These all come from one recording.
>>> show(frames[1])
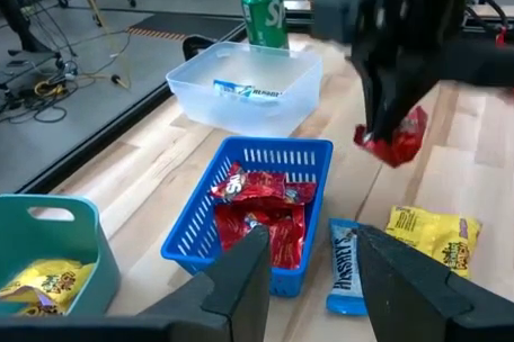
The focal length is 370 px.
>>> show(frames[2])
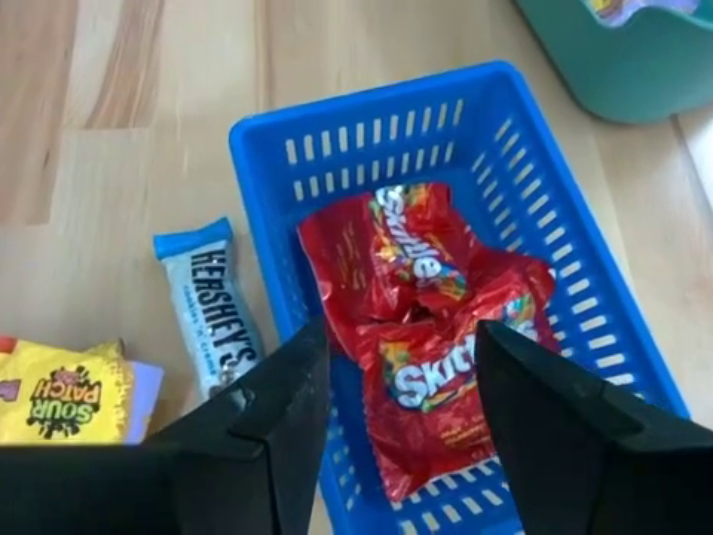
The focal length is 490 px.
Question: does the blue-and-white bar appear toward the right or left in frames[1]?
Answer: right

